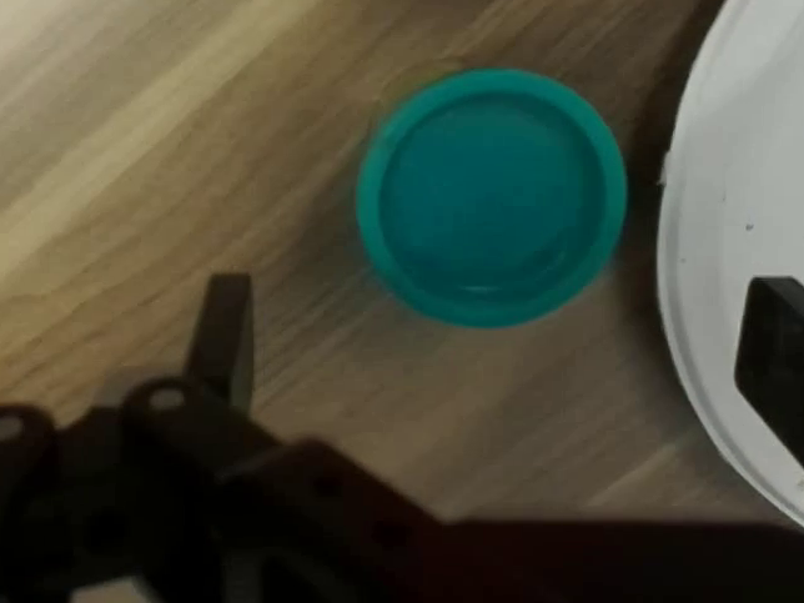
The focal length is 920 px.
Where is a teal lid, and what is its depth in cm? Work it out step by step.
Location: (492, 184)
Edges: (356, 198), (626, 198)
Size in pixels = 626 - 356 = 270 px
True size ≈ 5.0 cm
Distance from the camera = focal length × true size / size in pixels = 920 × 5.0 / 270 = 17.0 cm
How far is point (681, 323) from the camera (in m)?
0.215
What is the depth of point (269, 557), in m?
0.091
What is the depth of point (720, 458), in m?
0.250
